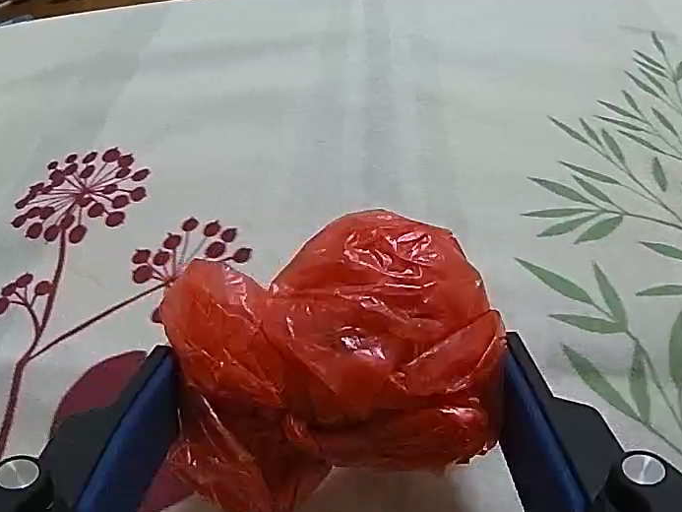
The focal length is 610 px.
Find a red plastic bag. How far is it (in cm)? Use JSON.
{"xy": [372, 351], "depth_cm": 9.5}
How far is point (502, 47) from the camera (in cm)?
27.9
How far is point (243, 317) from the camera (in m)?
0.102
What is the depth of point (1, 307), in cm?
18.3
